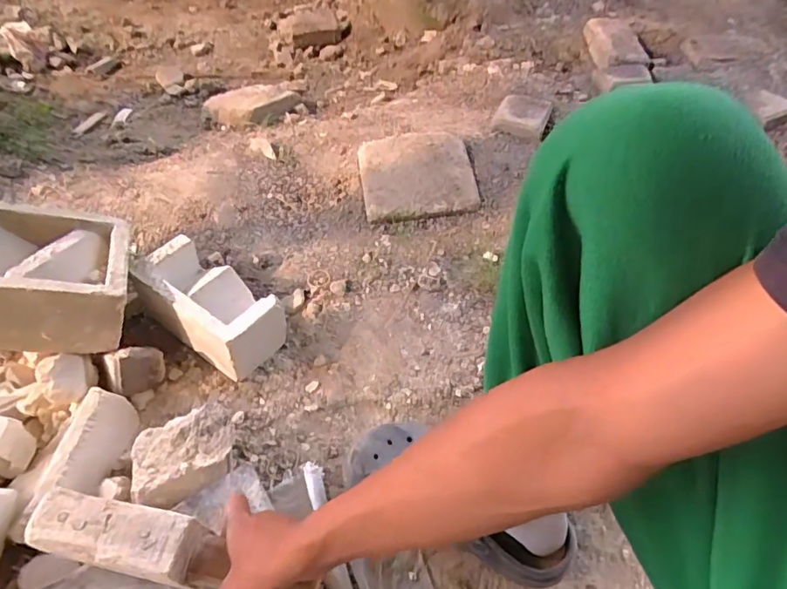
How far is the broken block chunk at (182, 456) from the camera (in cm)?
58.5
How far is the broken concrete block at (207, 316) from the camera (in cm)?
76.6
